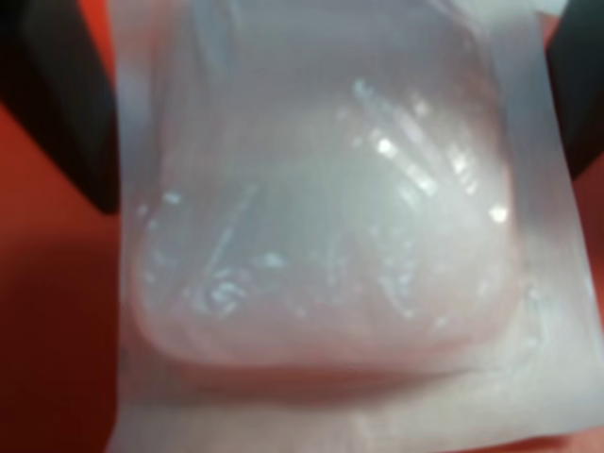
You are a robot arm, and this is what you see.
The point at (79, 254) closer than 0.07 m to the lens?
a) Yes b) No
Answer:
b
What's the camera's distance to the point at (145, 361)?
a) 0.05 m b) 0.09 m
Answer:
b
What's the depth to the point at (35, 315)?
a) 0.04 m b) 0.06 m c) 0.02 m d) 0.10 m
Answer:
d
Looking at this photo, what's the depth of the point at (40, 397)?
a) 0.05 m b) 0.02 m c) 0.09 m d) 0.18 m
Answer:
c
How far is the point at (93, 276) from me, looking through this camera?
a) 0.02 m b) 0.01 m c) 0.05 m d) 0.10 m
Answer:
d
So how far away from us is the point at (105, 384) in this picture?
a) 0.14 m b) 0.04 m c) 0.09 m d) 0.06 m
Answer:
c
